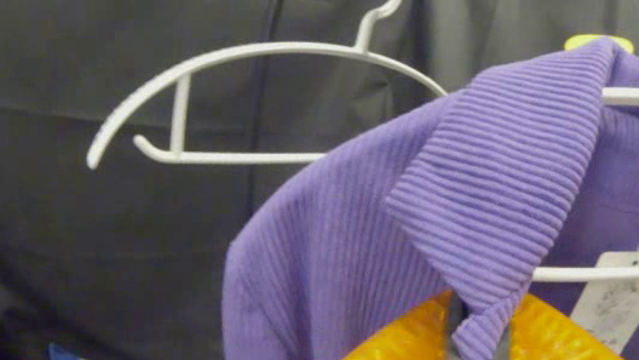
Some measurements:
### Tell me the distance from the camera to pixel column 611, row 276.
A: 23cm
B: 37cm
C: 14cm
D: 59cm
C

### Any idea how far pixel column 476, row 222 is from pixel column 598, row 200?
A: 9cm
B: 5cm
A

### At what distance from the camera does pixel column 327, row 4 appear?
A: 23cm
B: 91cm
C: 46cm
B

### Tell me which of pixel column 476, row 222 and pixel column 598, row 200 sits nearer to the lens.
A: pixel column 598, row 200
B: pixel column 476, row 222
B

### How far is pixel column 374, row 281 from pixel column 610, row 249?
A: 22cm
B: 6cm
C: 42cm
D: 11cm
D

### Estimate how far from the lens pixel column 547, row 24 is.
A: 71cm
B: 33cm
C: 155cm
D: 15cm
A

### Estimate the camera's range to pixel column 374, row 281.
A: 25cm
B: 16cm
C: 6cm
D: 9cm
B

### How much distance separates the camera from pixel column 610, row 249?
A: 15cm
B: 7cm
A

